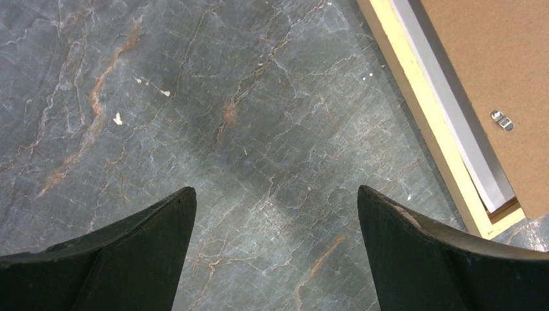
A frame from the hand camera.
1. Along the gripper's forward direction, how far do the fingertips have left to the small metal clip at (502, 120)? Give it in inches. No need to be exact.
4 in.
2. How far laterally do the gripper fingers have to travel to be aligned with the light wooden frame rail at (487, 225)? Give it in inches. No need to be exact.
8 in right.
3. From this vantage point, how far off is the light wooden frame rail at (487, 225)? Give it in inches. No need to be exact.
11 in.
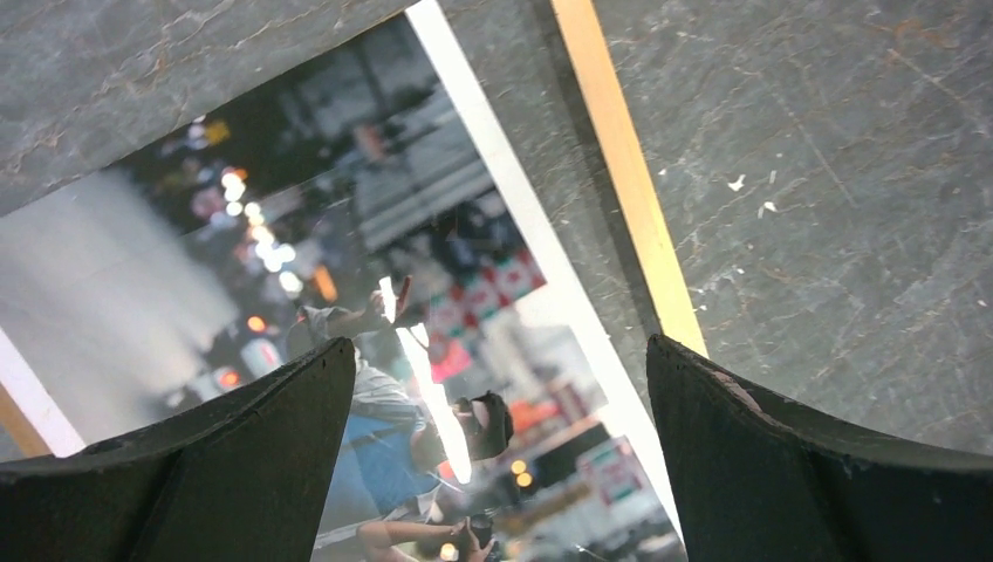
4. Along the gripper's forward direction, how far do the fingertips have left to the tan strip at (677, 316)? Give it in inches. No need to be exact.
4 in.
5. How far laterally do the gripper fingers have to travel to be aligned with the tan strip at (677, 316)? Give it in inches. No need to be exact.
4 in right.
